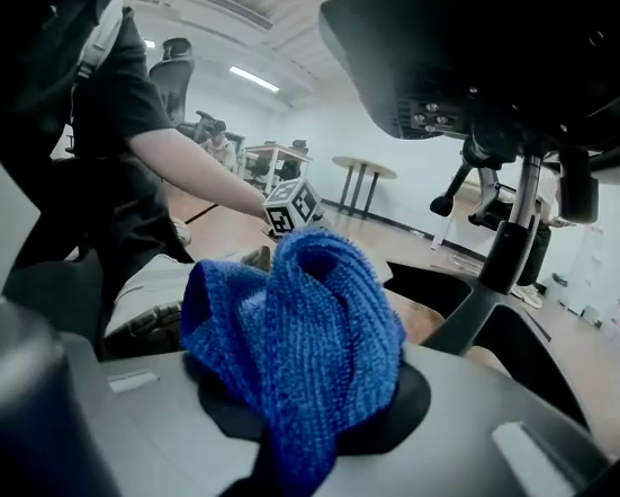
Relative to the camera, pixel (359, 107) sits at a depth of 2598 mm.
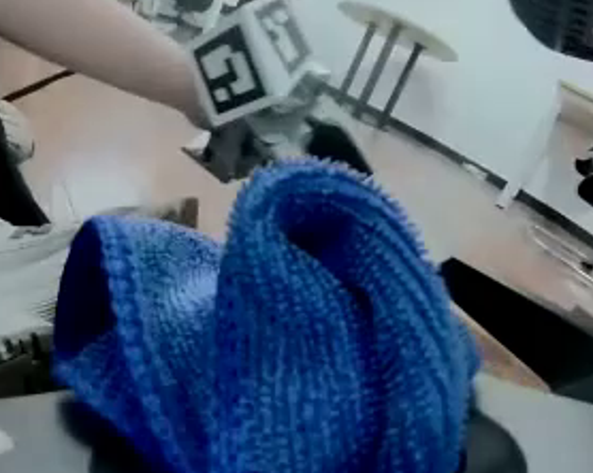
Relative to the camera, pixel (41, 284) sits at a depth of 144 mm.
